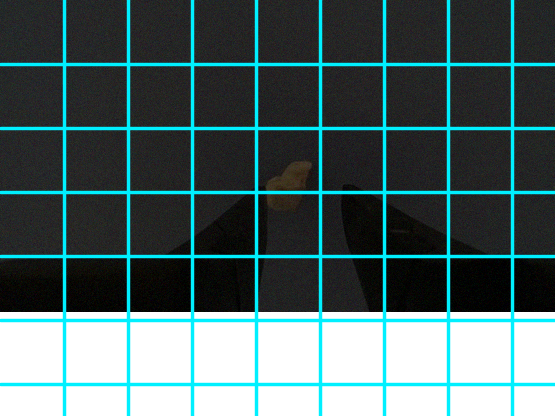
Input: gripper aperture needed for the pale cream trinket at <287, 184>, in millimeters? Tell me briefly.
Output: About 17mm.
